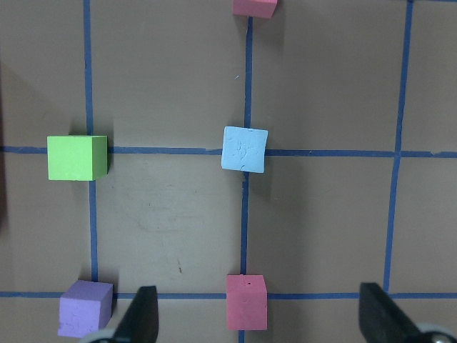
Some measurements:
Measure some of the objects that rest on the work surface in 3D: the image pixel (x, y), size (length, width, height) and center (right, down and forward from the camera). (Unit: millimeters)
1. green block: [73, 158], [66, 61, 58], [-215, -24, 489] mm
2. purple block: [85, 309], [66, 62, 73], [-217, 209, 529] mm
3. pink block: [246, 295], [60, 59, 73], [27, 200, 531] mm

